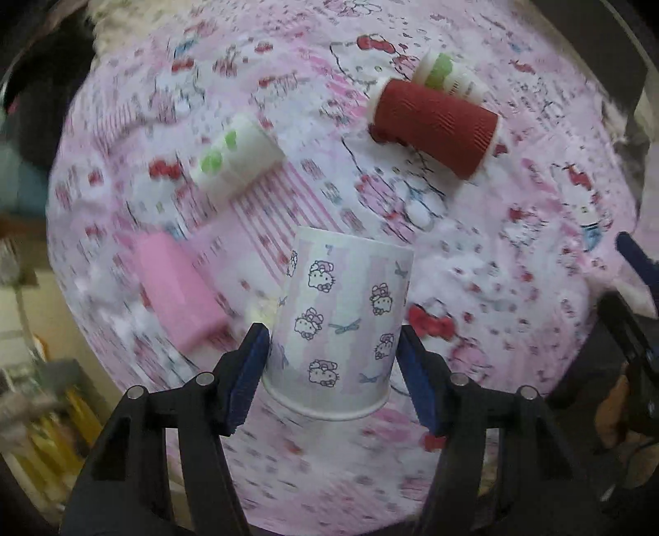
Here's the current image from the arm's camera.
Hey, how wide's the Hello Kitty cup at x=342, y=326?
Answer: 5.1 cm
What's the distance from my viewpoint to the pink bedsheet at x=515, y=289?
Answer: 23.3 cm
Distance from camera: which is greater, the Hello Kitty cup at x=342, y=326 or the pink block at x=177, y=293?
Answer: the pink block
